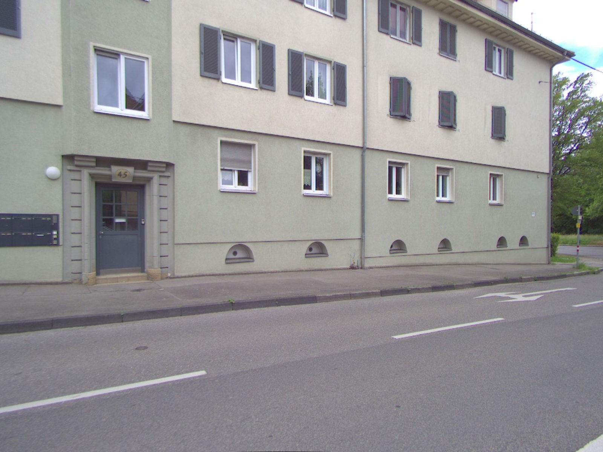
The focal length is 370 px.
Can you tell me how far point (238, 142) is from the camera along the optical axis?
437 inches

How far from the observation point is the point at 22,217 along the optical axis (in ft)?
26.2

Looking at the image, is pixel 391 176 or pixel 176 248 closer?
pixel 176 248

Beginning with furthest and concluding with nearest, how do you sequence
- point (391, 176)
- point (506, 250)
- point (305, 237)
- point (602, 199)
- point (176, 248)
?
point (602, 199)
point (506, 250)
point (391, 176)
point (305, 237)
point (176, 248)

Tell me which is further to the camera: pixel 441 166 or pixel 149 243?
pixel 441 166

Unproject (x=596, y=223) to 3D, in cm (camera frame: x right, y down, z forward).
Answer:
(4769, -33, 6228)

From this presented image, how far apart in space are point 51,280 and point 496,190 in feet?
61.5

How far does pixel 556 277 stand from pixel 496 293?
19.8 feet

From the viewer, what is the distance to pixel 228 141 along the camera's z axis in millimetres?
10928

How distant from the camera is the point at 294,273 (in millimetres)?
11240

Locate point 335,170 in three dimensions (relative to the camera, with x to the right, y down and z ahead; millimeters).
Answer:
(1166, -1865, 12956)

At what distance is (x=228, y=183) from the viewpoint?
10972 mm

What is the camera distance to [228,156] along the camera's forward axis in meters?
10.9

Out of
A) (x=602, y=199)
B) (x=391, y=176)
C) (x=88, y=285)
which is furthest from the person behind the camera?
(x=602, y=199)

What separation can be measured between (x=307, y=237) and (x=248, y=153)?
3.31m

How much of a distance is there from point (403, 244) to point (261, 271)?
253 inches

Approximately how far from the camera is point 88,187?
8816mm

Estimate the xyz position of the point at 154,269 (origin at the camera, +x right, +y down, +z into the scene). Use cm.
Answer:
(-384, 108, 952)

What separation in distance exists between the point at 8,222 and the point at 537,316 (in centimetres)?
1097

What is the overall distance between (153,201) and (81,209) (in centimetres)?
165

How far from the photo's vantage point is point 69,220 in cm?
856

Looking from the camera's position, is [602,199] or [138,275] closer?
[138,275]

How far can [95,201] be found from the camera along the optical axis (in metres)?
9.15
